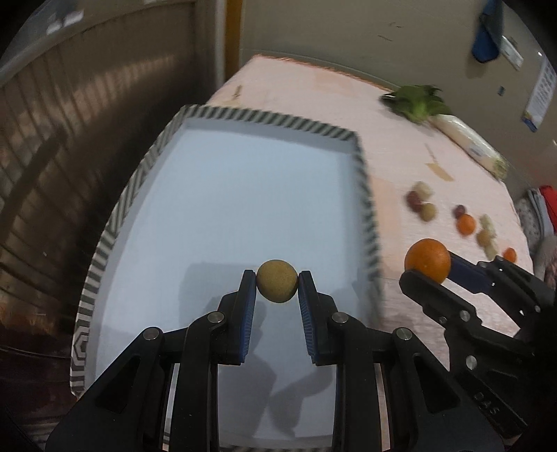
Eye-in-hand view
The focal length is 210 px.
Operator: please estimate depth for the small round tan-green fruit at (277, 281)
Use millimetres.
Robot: 112
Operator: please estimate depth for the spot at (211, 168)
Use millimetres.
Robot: 222
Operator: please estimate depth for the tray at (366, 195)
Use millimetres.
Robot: 195
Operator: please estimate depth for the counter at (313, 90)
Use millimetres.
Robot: 363
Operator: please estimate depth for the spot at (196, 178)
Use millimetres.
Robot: 213
